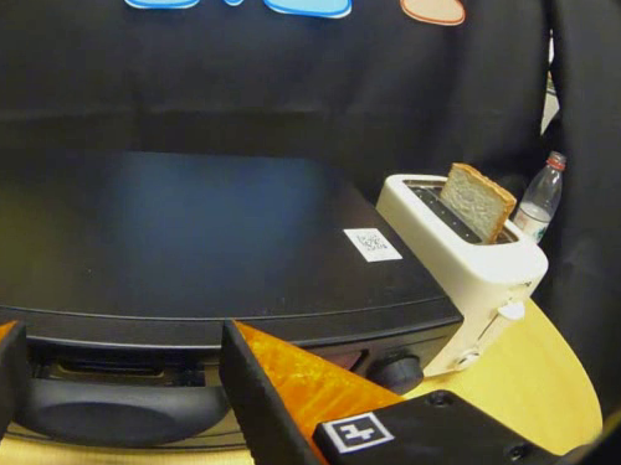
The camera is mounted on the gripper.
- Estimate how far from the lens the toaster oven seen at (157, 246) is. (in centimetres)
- It's 20.5 centimetres away.
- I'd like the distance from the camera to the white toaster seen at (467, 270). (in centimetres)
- Roughly 32.0 centimetres from the viewpoint.
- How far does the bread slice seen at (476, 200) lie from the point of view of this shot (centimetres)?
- Around 39.2 centimetres.
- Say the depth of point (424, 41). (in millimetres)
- It's roughly 628 millimetres from the lens.
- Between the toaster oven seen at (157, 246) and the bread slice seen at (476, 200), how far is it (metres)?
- Straight line: 0.323 metres.
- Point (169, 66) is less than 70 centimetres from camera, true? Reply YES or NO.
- YES.
